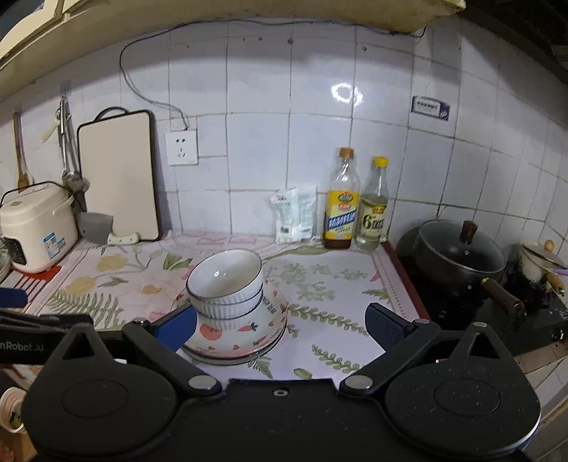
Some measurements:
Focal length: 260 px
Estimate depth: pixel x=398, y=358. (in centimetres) 6.6 centimetres or so.
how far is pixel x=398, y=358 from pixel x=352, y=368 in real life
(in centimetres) It's about 36.9 centimetres.
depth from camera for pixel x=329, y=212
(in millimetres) It's roughly 643 millimetres from the lens.
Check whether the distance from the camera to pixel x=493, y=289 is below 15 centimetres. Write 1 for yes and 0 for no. 0
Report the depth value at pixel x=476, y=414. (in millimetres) Approximately 37 millimetres.
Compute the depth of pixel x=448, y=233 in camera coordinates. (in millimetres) Pixel x=448, y=233 sits about 611 millimetres away.
